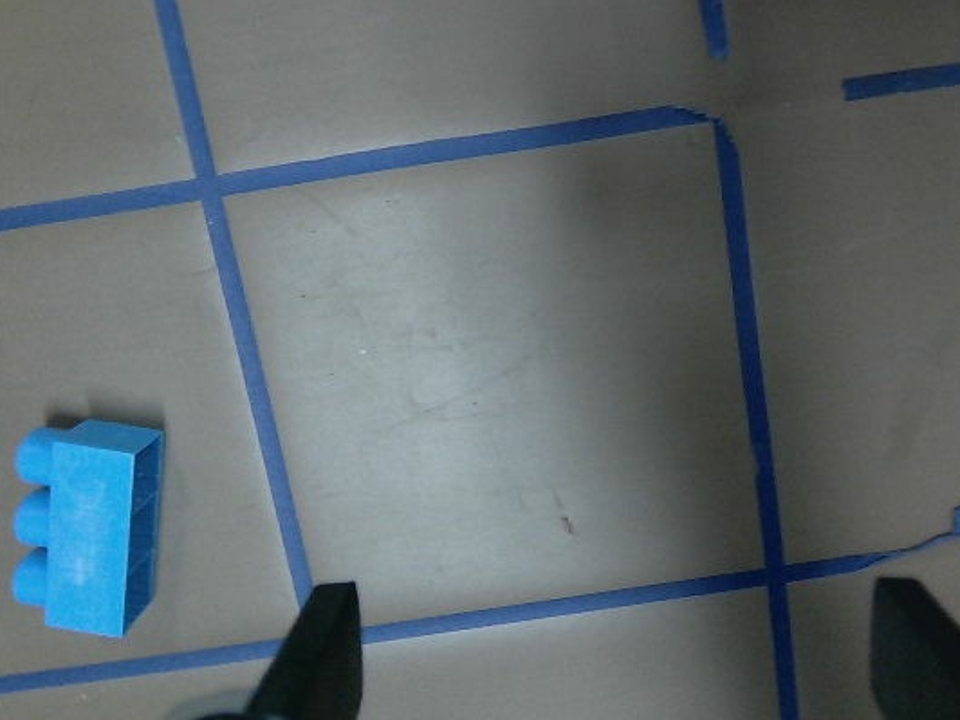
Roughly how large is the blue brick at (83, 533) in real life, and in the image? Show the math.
Real size ≈ 9.9 cm
Opposite edges: (77, 628), (92, 421)
Apparent size = √((92 - 77)² + (628 - 421)²) = 208 px
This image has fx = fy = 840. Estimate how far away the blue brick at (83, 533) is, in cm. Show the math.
Distance = focal length × real size / apparent size = 840 × 9.9 / 208 = 40.0 cm
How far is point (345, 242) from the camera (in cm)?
39.8
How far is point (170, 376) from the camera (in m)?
0.411
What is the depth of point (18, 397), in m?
0.412
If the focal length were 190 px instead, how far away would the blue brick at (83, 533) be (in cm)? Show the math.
Distance = focal length × real size / apparent size = 190 × 9.9 / 208 = 9.0 cm
